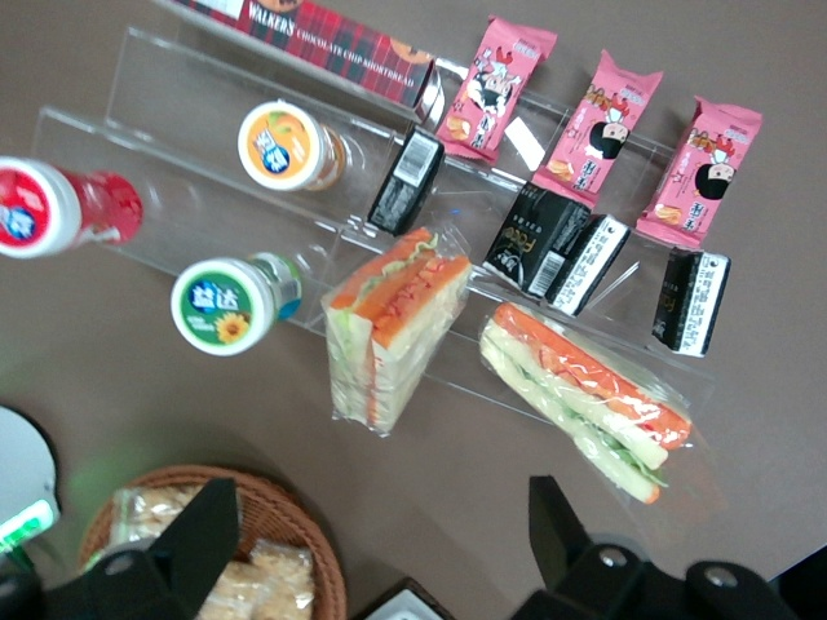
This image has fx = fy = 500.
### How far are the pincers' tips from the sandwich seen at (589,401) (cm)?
17.2cm

